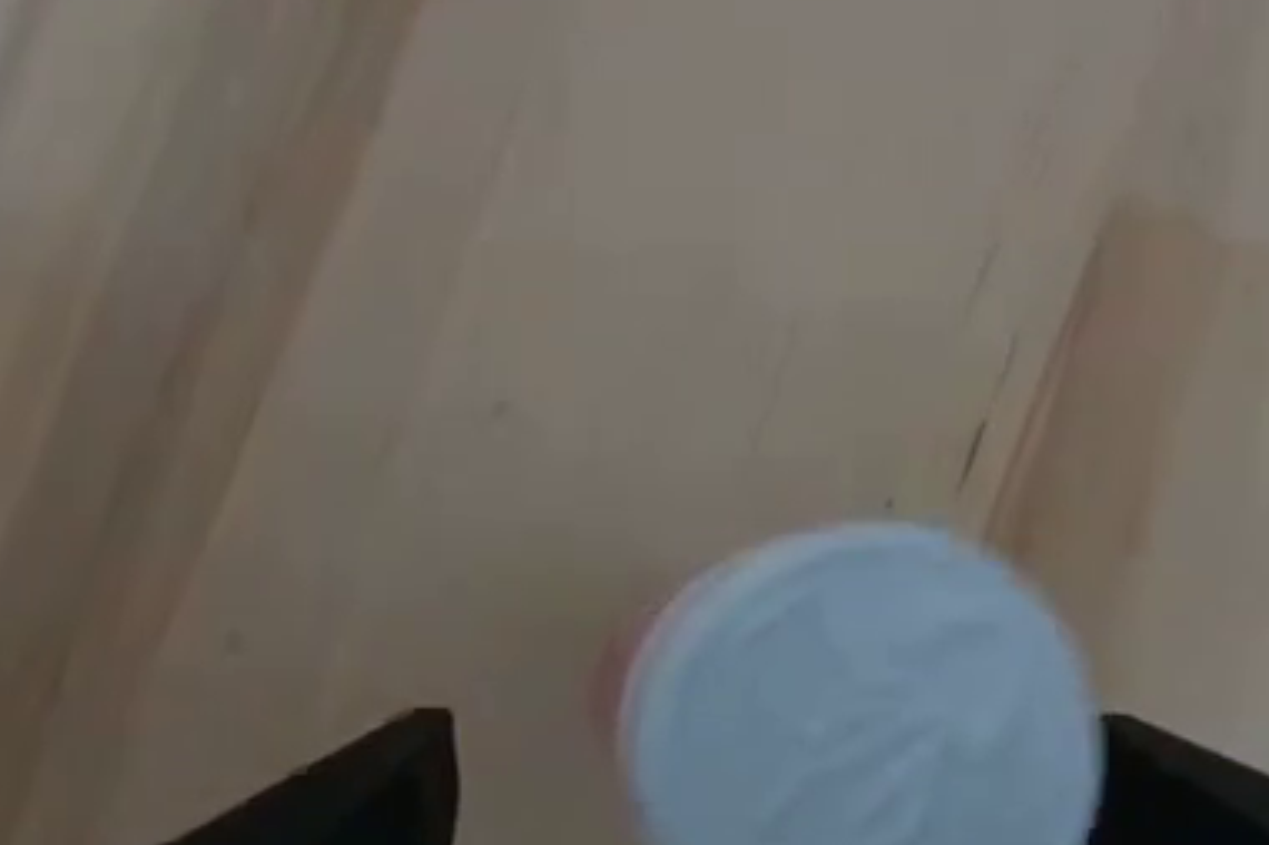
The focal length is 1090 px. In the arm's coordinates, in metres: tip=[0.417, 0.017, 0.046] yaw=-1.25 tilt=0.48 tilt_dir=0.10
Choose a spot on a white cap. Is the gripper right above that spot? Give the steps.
White cap: at (863, 743)
Where the gripper would land: (788, 772)
Gap right in the picture ≈ 0.002 m
Gap up in the picture ≈ 0.003 m
Picture right, in the arm's axes = (cos(yaw), sin(yaw)) = (cos(-1.25), sin(-1.25)) = (0.315, -0.949)
Picture up, in the arm's axes = (-sin(yaw), cos(yaw)) = (0.949, 0.315)
Move = gap right × picture right + gap up × picture up = 0.002 × (0.315, -0.949) + 0.003 × (0.949, 0.315) = (0.003, -0.001) m
Target = tip + move = (0.417, 0.017) + (0.003, -0.001) = (0.420, 0.016) m
Length of the move = √(0.003² + (-0.001)²) = 0.003 m
Lined up (within 0.02 m)? 0.003 < 0.02, so yes
